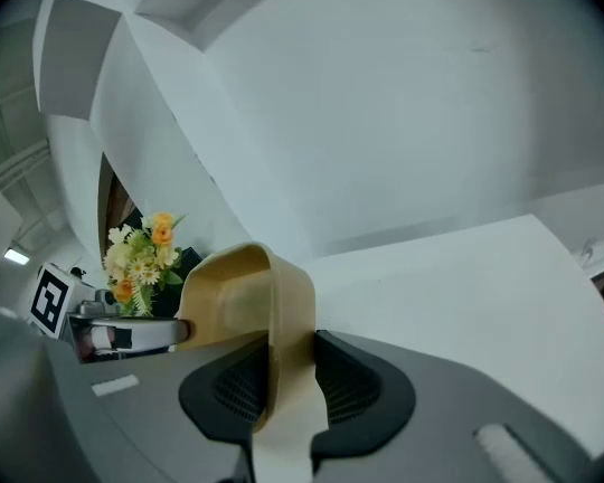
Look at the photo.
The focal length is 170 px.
**Question:** What's the length of the vector from point column 228, row 190 to point column 151, row 333?
A) 25.8 centimetres B) 16.8 centimetres
**Answer:** A)

**Question:** Distance from camera: which is greater, point column 228, row 190 or point column 252, row 164?
A) point column 252, row 164 B) point column 228, row 190
**Answer:** A)

**Question:** For this image, determine the depth of point column 453, row 200.
A) 32.9 centimetres B) 21.4 centimetres C) 50.5 centimetres
**Answer:** A)

**Question:** What depth would a depth sensor at the camera report for point column 327, row 187?
A) 40.8 centimetres B) 85.7 centimetres
**Answer:** A)

